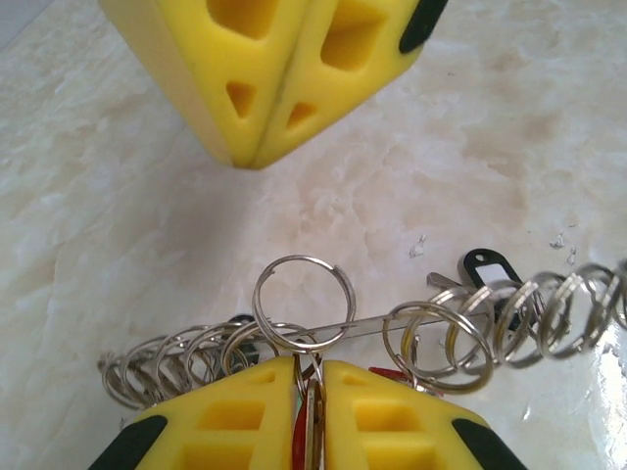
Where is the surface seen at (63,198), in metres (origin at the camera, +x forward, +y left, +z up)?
(0.290, 0.185, 0.030)

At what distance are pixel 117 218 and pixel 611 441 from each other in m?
0.297

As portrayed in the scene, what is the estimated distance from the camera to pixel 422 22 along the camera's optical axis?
6.5cm

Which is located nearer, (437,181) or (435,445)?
(435,445)

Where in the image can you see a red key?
(298, 446)

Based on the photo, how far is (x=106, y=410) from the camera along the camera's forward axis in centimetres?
19.9

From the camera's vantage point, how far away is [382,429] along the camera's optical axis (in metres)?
0.074

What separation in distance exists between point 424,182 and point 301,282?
0.099 metres

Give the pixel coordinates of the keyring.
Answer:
[390, 346]

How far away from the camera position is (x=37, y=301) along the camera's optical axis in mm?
244

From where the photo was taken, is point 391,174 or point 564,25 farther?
point 564,25

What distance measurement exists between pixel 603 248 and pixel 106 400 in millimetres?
271

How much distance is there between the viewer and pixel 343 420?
65 mm

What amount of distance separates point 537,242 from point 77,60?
0.453m

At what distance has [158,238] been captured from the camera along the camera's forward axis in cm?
25.3

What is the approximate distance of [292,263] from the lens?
0.225 meters

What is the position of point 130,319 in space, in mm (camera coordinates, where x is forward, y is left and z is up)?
(225, 103, -48)

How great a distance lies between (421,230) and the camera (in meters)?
0.221

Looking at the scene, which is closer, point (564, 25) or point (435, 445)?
point (435, 445)
